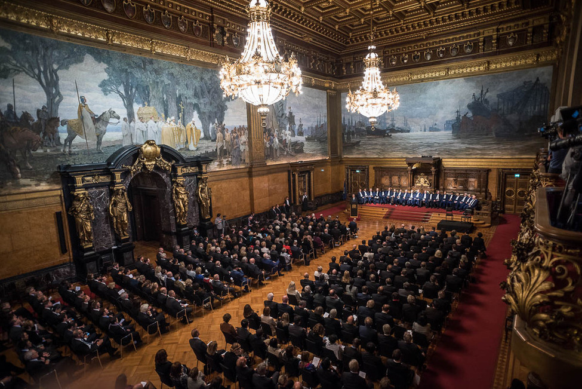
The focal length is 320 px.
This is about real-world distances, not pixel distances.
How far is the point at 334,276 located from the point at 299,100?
14.2m

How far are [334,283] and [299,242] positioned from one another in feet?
14.6

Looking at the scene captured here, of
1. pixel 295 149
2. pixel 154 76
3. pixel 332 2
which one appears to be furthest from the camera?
pixel 295 149

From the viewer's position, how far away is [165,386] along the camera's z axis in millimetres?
6656

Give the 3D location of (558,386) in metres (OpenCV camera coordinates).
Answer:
(1.57, 1.12, 1.86)

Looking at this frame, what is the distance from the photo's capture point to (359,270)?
9.62 metres

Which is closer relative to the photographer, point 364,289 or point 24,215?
point 364,289

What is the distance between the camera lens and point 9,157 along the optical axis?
32.6 ft

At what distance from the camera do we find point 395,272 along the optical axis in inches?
385

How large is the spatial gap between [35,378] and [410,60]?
76.1ft

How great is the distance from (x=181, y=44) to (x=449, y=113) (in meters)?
16.1

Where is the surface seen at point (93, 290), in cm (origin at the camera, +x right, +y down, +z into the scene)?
(-617, 300, 990)

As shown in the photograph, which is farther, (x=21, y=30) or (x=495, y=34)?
(x=495, y=34)

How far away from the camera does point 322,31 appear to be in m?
19.5

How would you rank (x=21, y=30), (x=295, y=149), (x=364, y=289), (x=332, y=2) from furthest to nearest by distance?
(x=295, y=149) → (x=332, y=2) → (x=21, y=30) → (x=364, y=289)

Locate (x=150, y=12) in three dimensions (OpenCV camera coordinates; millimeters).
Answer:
(-5771, -7466, 13031)

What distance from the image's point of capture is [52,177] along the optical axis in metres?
10.9

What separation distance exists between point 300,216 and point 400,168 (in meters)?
7.96

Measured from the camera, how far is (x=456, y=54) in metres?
19.3

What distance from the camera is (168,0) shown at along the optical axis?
13422 millimetres

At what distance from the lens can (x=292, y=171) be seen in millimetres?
20609

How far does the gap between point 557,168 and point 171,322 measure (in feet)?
30.8
